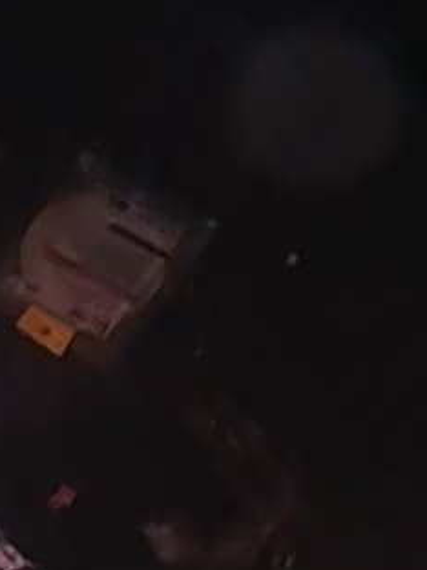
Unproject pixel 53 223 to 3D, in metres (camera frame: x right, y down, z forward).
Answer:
(-0.134, -0.051, 0.889)

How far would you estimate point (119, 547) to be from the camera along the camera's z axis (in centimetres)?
77.0

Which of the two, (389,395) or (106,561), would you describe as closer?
(106,561)

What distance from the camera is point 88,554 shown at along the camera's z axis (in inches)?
30.10

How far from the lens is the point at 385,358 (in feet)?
2.837

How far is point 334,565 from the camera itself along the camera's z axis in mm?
773

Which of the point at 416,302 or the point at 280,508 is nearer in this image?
the point at 280,508

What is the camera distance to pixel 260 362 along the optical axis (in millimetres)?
862

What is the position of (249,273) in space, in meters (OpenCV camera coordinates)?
(0.029, -0.009, 0.892)

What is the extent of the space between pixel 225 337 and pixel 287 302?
0.196 ft

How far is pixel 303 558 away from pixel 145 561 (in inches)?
4.57

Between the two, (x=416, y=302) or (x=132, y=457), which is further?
(x=416, y=302)

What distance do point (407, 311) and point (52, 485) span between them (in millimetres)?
321

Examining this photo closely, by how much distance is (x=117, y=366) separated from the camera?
0.840 m

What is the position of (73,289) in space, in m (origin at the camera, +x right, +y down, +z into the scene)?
(-0.116, 0.004, 0.875)

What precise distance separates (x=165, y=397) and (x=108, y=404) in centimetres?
4.6

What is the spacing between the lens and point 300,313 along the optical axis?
34.77 inches

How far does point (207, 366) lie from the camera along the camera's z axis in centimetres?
85.7

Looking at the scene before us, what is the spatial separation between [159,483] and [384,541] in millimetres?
170

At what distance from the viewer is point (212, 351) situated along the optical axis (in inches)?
34.01

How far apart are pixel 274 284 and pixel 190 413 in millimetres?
134
